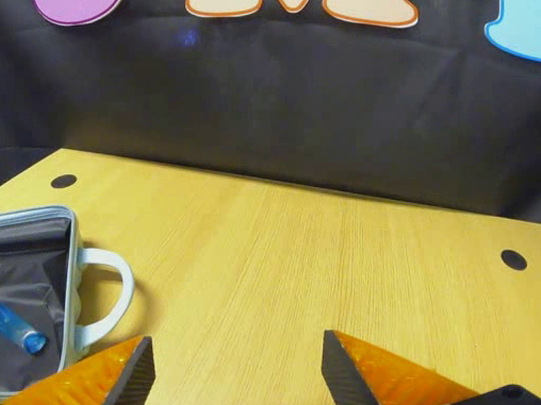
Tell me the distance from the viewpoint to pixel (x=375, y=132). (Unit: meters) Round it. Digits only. 0.55
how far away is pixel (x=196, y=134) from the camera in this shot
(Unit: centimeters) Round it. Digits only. 61
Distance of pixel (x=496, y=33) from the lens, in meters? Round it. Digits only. 0.41
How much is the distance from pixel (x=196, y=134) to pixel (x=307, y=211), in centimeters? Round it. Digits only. 26
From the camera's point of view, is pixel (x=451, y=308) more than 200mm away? Yes.
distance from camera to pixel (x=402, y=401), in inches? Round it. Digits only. 3
